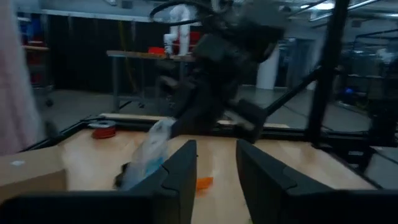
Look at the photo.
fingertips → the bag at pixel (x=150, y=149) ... 15 centimetres.
